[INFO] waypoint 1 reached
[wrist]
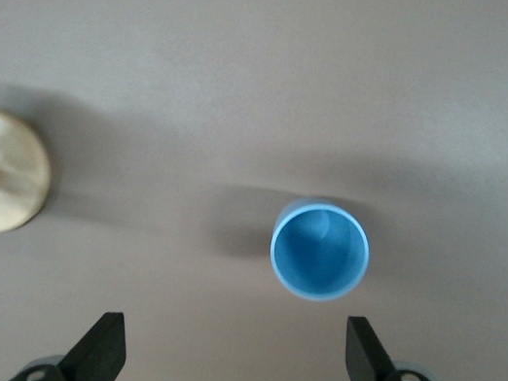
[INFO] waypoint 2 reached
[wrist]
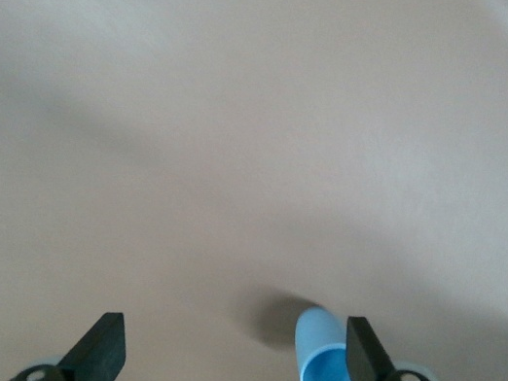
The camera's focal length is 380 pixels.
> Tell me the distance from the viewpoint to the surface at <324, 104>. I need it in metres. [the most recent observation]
0.443 m
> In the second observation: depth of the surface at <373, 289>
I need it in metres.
0.494 m
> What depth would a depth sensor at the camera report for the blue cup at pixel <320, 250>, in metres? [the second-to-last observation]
0.395 m
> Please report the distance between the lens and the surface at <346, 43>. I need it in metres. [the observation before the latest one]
0.372 m
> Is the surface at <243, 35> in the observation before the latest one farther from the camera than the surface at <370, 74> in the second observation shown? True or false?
false
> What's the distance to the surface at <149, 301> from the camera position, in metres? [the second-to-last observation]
0.423 m
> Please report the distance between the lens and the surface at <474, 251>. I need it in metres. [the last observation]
0.488 m
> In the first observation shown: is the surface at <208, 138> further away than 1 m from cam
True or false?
false
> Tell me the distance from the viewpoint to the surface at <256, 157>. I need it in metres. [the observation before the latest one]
0.393 m
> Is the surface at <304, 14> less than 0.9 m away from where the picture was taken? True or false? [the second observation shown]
true
